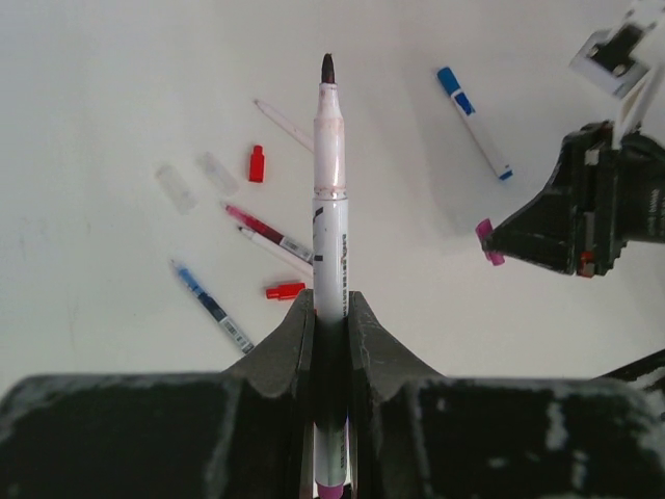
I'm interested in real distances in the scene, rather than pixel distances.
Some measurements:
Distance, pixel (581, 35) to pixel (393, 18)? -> 275 mm
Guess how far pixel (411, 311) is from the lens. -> 382 mm
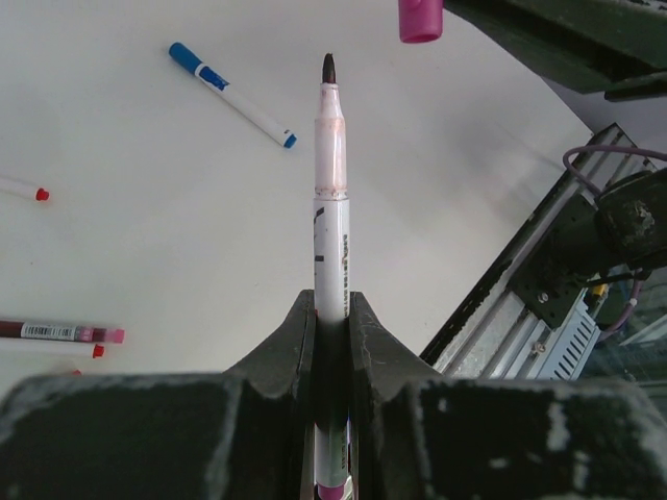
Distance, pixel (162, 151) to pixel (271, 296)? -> 155 mm
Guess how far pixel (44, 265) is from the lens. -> 280 mm
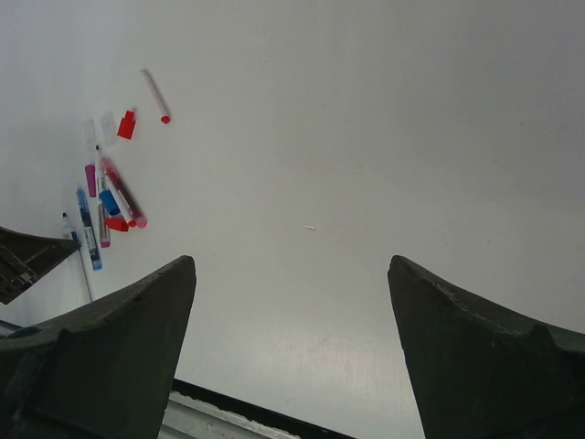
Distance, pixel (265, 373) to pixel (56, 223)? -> 377 mm
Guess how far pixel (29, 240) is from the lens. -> 419 mm
